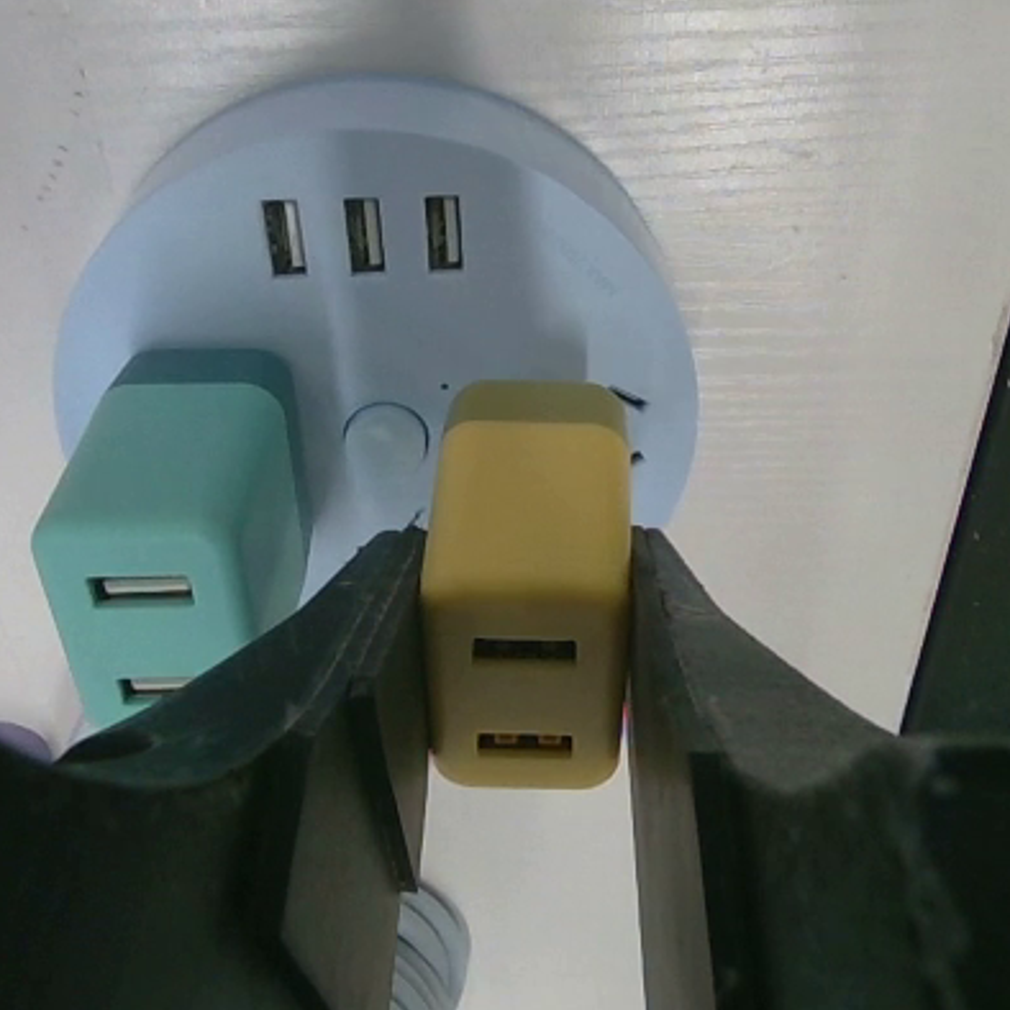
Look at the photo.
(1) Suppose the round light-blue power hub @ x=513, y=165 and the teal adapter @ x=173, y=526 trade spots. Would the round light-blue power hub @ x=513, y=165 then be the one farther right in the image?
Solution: no
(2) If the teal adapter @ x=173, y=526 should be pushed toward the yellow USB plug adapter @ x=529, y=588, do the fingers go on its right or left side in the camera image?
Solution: left
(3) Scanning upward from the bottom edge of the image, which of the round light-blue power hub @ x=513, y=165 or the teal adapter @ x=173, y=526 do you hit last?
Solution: the round light-blue power hub
